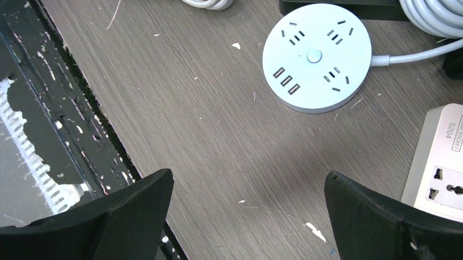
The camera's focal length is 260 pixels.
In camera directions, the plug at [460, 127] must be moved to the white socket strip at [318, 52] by 12.8 cm to the left, 7.5 cm up and 2.1 cm forward.
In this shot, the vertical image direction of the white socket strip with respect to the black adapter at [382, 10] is down.
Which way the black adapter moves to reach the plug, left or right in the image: right.
